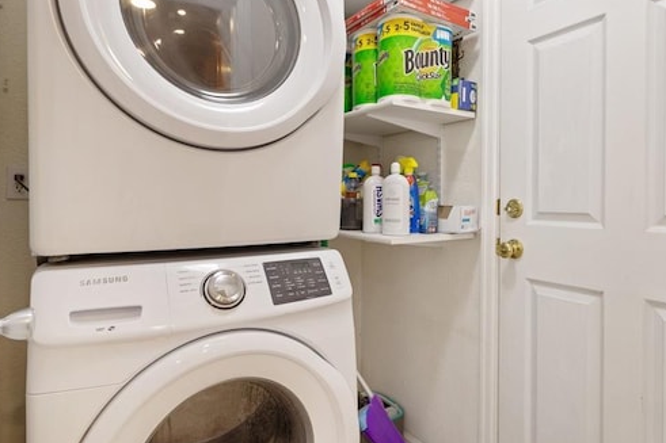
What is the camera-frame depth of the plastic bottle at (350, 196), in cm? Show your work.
Edges: (351, 170), (351, 230)
Real span parallel to the image plane ≈ 23.0 cm
Span in the image = 230 − 170 = 60 px
Focal length ≈ 400 px
Distance = focal length × real span / span in the image = 400 × 23.0 / 60 = 153.3 cm
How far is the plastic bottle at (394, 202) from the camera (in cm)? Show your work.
Edges: (396, 161), (394, 235)
Real span parallel to the image plane ≈ 25.4 cm
Span in the image = √((396 − 394)² + (235 − 161)²) = 74 px
Distance = focal length × real span / span in the image = 400 × 25.4 / 74 = 137.3 cm
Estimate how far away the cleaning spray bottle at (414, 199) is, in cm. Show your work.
Edges: (406, 156), (419, 232)
Real span parallel to the image plane ≈ 27.6 cm
Span in the image = √((419 − 406)² + (232 − 156)²) = 77 px
Distance = focal length × real span / span in the image = 400 × 27.6 / 77 = 143.4 cm
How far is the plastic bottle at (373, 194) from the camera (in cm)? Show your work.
Edges: (373, 164), (371, 233)
Real span parallel to the image plane ≈ 25.0 cm
Span in the image = √((373 − 371)² + (233 − 164)²) = 69 px
Distance = focal length × real span / span in the image = 400 × 25.0 / 69 = 144.9 cm
